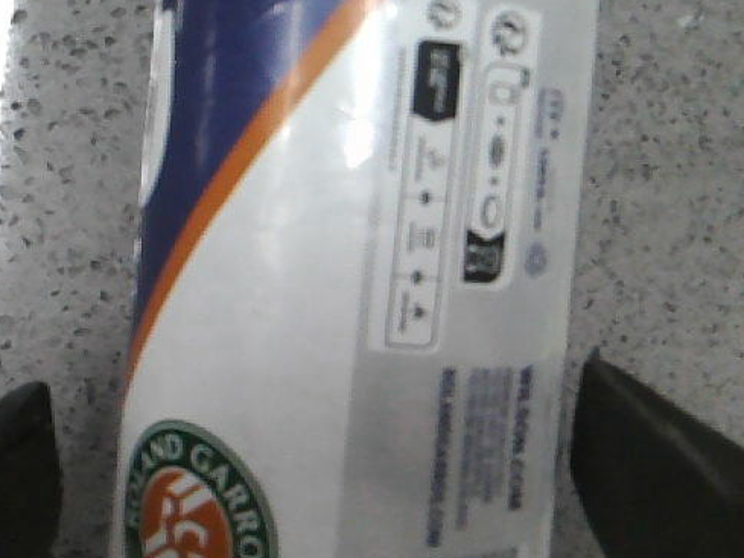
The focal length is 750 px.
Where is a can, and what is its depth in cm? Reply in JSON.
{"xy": [373, 53], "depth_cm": 9.4}
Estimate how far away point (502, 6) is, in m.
0.098
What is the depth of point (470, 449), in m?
0.098
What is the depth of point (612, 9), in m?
0.182
